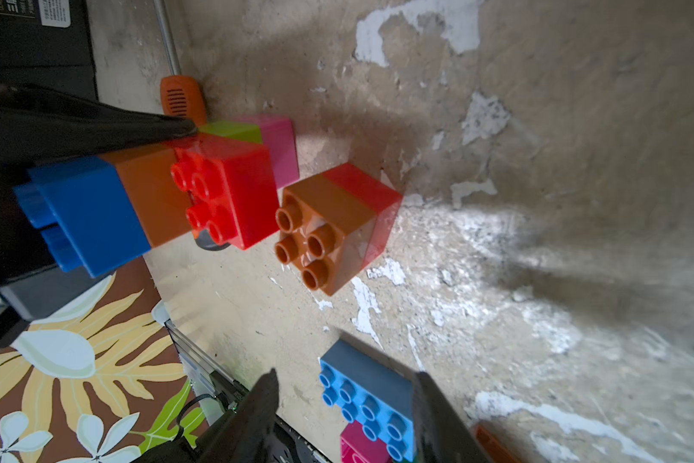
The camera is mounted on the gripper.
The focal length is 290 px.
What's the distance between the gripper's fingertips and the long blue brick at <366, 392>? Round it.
roughly 3in

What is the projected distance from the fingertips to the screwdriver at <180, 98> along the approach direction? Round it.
roughly 5in

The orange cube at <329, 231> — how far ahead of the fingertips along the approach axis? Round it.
roughly 1in

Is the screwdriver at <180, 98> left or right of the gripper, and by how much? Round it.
left 4in

